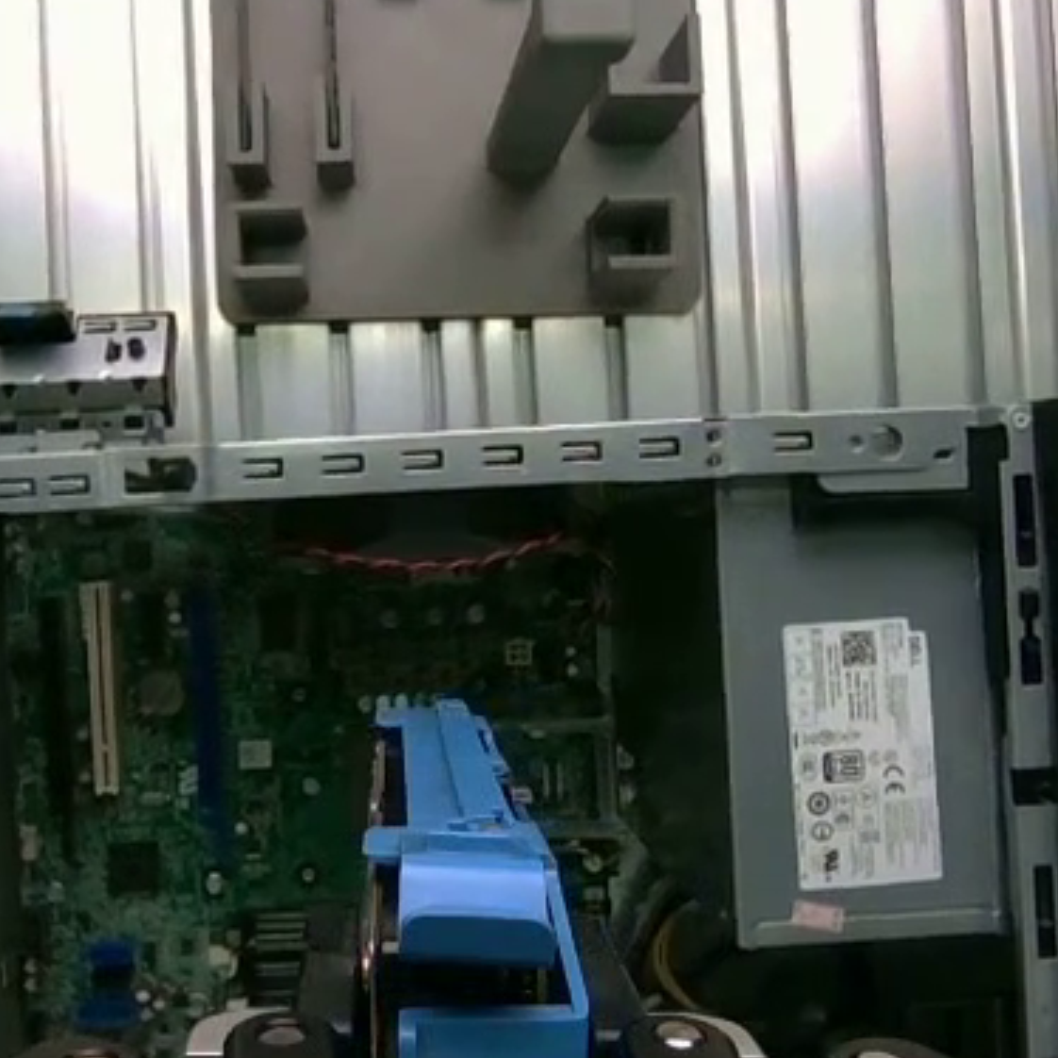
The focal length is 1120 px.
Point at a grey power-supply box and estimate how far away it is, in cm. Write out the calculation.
Position in the image: (858, 725)
Endpoints: (850, 522), (873, 937)
Apparent span = √((873 - 850)² + (937 - 522)²) = 416 px
True span ≈ 12.1 cm
Depth = focal length × true span / apparent span = 1120 × 12.1 / 416 = 32.6 cm
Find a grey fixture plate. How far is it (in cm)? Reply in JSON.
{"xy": [462, 89], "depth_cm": 47.6}
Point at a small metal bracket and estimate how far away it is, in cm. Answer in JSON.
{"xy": [29, 371], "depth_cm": 34.6}
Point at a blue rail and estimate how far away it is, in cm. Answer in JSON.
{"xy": [471, 881], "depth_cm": 12.8}
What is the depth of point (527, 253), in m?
0.479
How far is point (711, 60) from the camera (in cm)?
49.0
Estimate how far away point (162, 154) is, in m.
0.484
